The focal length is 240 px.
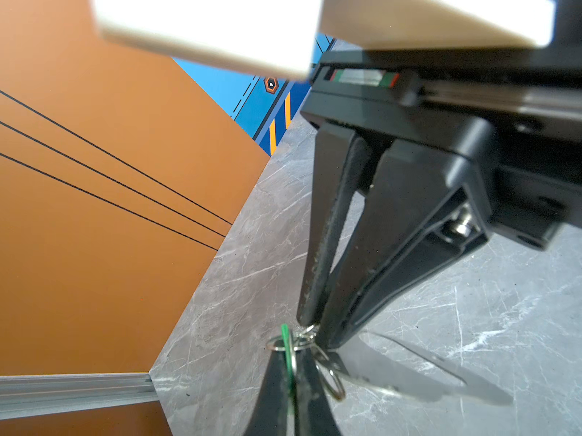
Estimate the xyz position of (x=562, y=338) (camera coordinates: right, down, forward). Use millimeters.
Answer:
(292, 121, 264)

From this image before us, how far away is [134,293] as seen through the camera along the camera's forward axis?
534 millimetres

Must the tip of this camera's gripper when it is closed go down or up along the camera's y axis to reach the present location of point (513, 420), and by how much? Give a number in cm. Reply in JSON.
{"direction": "down", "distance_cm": 15.1}

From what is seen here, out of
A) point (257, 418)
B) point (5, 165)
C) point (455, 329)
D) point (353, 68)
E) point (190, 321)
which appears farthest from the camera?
point (190, 321)

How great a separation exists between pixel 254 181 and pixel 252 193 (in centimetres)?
3.0

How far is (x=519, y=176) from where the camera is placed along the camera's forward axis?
0.224 ft

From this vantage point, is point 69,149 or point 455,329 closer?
point 455,329

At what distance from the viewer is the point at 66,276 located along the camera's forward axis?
17.53 inches

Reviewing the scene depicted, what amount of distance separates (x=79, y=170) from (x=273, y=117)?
42.9 cm

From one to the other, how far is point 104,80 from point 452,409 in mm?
663

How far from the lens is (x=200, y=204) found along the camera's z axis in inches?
22.82

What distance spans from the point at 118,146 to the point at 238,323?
1.281 ft

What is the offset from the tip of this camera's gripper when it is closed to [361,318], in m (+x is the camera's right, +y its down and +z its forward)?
(0.030, -0.010, 0.007)

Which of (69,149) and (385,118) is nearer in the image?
(385,118)

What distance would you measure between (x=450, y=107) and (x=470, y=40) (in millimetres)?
15

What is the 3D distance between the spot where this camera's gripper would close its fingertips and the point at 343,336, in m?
0.023

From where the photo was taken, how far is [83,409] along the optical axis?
0.488 metres

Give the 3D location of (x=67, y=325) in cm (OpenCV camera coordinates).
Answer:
(-42.3, 19.0, 46.8)

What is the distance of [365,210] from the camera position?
79 millimetres

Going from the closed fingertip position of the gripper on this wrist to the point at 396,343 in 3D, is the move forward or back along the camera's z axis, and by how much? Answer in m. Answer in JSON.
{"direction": "forward", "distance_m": 0.250}

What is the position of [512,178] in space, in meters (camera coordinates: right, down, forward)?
(0.065, -0.011, 0.072)

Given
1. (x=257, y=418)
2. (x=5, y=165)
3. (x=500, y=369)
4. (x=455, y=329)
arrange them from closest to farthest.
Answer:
1. (x=257, y=418)
2. (x=500, y=369)
3. (x=455, y=329)
4. (x=5, y=165)

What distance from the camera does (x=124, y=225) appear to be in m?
0.485

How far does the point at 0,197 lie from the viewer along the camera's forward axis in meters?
0.362

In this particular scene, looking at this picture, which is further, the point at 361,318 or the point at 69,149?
the point at 69,149

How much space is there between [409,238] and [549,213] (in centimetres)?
4.8

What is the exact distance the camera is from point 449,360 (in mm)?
309
